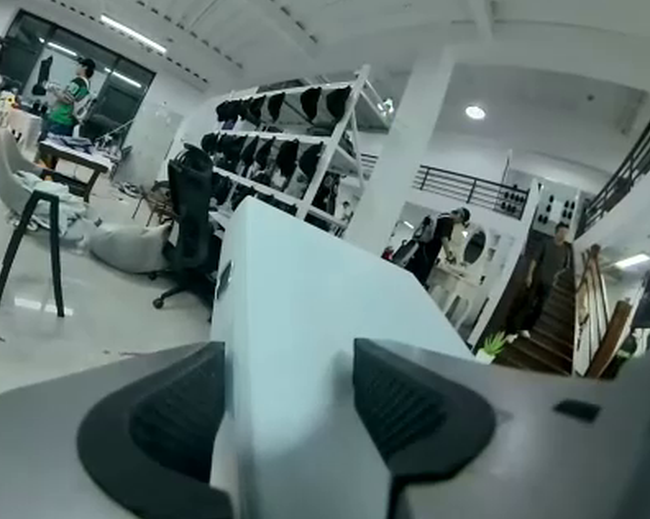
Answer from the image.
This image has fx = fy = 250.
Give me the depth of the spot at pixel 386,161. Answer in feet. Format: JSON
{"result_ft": 5.7}
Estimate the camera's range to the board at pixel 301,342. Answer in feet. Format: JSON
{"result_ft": 0.4}
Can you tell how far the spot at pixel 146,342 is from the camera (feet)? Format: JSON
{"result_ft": 4.0}
